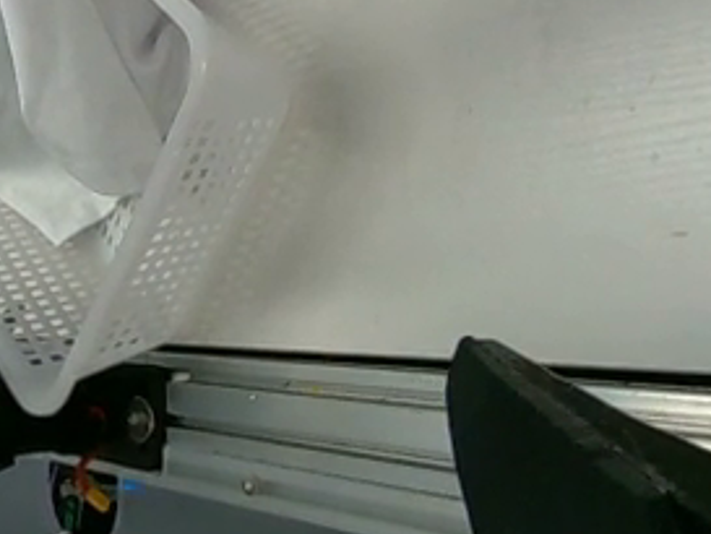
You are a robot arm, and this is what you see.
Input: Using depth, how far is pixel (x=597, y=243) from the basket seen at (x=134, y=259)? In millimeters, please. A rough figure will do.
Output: 230 millimeters
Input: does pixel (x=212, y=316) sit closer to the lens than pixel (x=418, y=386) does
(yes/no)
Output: no
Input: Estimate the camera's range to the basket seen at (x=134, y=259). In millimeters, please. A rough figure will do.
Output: 536 millimeters
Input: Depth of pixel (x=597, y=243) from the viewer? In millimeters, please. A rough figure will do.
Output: 473 millimeters
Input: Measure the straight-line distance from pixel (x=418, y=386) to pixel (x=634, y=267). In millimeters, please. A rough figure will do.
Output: 131 millimeters
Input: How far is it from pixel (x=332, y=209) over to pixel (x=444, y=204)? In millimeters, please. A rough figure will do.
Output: 76 millimeters
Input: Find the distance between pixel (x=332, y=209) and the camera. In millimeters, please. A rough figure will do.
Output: 579 millimeters
